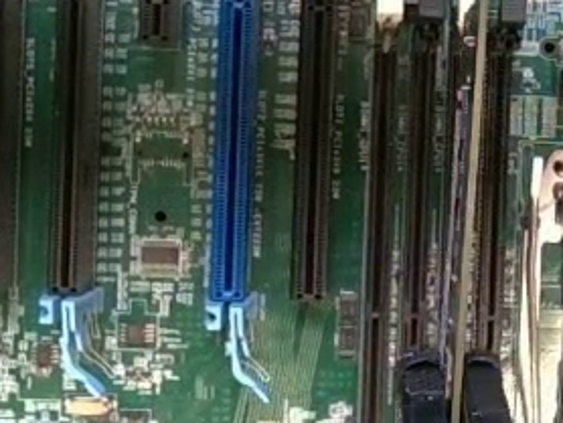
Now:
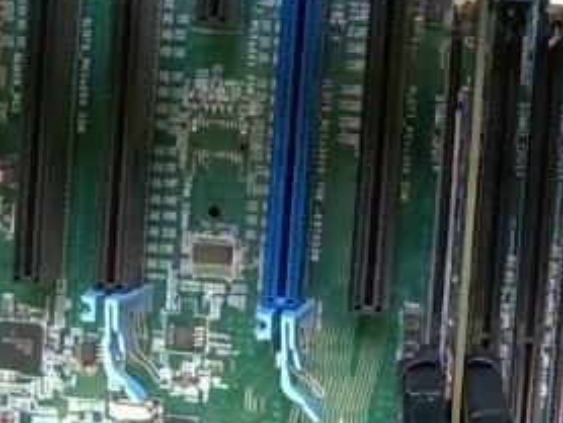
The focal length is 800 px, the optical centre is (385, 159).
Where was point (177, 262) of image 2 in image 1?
[126, 264]
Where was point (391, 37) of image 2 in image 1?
[321, 51]
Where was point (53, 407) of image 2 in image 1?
[10, 410]
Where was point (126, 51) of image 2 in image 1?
[72, 69]
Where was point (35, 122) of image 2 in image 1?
out of view
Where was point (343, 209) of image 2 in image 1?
[281, 208]
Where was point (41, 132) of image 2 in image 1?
out of view
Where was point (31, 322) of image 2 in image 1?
out of view
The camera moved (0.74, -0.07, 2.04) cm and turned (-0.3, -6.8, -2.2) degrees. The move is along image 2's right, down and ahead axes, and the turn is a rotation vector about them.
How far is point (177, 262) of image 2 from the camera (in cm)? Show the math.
Same point in image 1: (126, 264)
Lens distortion: small
Corrected for the turn = (126, 264) rotated by (0.3, 6.8, 2.2) degrees = (224, 249)
Parallax in x = 224 - 177 = 47 px
Pixels from centre = 224 - 385 = -161 px
Depth = (focal length · move right - pixels from centre · move ahead) / parallax = (800 · 0.74 - (-161) · 2.04) / 47 = (592 - (-328.44)) / 47 = 920.44 / 47 = 19.6 cm
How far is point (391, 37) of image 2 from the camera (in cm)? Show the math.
Same point in image 1: (321, 51)
Lens distortion: small
Corrected for the turn = (321, 51) rotated by (0.3, 6.8, 2.2) degrees = (420, 46)
Parallax in x = 420 - 391 = 29 px
Pixels from centre = 420 - 385 = 35 px
Depth = (focal length · move right - pixels from centre · move ahead) / parallax = (800 · 0.74 - 35 · 2.04) / 29 = (592 - 71.4) / 29 = 520.6 / 29 = 18.0 cm
